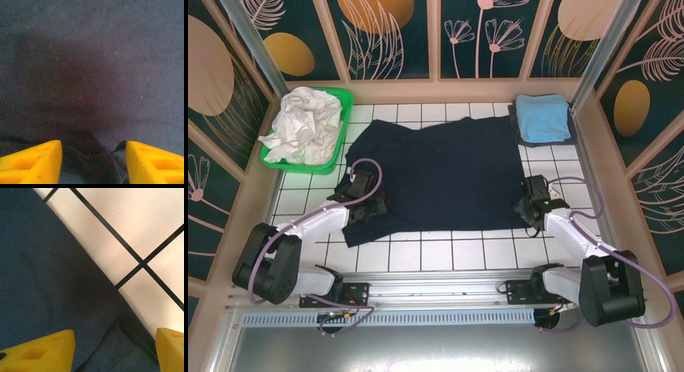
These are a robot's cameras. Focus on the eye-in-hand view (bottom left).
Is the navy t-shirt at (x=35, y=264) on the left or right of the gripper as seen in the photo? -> left
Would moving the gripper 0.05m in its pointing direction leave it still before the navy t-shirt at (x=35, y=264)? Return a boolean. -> true
